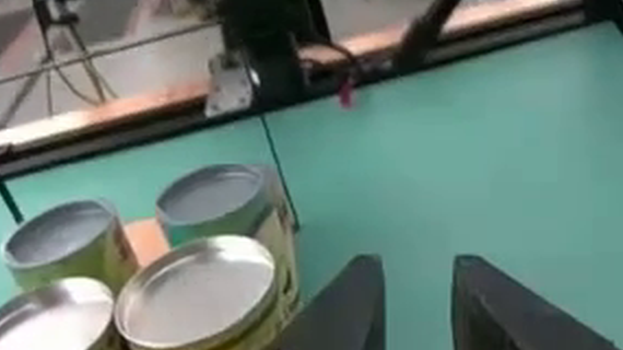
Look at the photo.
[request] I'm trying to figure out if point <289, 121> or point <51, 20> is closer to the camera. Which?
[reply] point <289, 121>
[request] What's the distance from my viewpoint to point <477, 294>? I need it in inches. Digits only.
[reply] 3.5
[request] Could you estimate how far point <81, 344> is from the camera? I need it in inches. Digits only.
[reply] 10.8
